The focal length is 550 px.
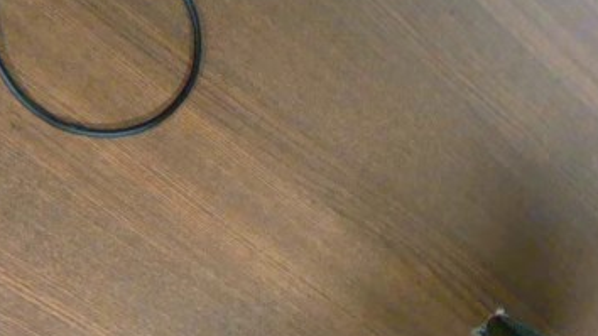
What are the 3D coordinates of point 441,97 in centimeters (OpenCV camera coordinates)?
(12.7, -6.5, 51.8)

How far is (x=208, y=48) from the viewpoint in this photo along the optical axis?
40.5 centimetres

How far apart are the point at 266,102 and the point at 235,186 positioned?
0.235 feet

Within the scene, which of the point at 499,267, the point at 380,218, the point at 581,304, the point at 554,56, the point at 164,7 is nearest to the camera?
the point at 164,7

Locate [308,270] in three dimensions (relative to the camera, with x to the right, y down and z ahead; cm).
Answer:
(0.5, 7.7, 42.0)

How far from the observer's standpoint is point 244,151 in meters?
0.407

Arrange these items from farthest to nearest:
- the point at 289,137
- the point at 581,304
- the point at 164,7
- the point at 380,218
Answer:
the point at 581,304
the point at 380,218
the point at 289,137
the point at 164,7

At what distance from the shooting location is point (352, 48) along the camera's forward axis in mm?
474

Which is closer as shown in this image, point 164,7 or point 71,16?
point 71,16

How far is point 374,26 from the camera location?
49.1cm

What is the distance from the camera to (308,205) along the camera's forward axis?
1.407 ft

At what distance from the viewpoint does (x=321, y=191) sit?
0.437m

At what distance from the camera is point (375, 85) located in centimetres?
48.1

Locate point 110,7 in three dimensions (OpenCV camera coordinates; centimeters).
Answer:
(-13.3, -11.4, 37.0)

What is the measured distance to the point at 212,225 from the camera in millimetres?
386

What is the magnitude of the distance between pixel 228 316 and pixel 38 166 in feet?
0.540

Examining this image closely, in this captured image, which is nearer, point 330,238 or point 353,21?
point 330,238

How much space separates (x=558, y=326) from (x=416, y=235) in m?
0.181

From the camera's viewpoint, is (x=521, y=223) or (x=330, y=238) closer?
(x=330, y=238)

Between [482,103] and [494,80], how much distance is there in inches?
1.25

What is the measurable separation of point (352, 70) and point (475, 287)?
21.7cm

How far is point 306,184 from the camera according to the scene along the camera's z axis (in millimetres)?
431

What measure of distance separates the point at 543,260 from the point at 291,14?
0.332m
